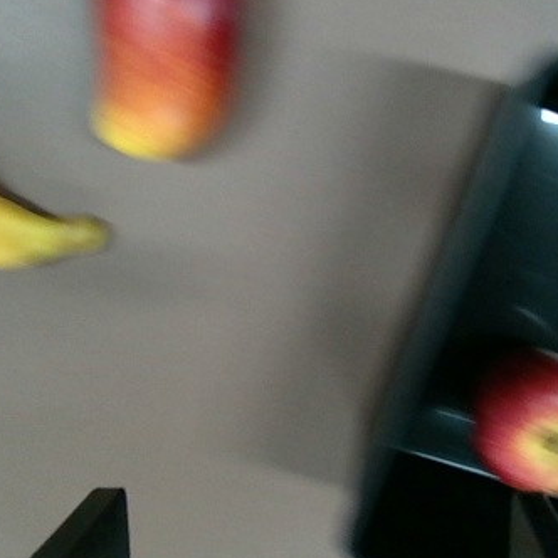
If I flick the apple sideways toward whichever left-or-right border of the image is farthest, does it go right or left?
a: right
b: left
b
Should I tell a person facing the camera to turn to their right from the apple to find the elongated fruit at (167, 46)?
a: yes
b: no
a
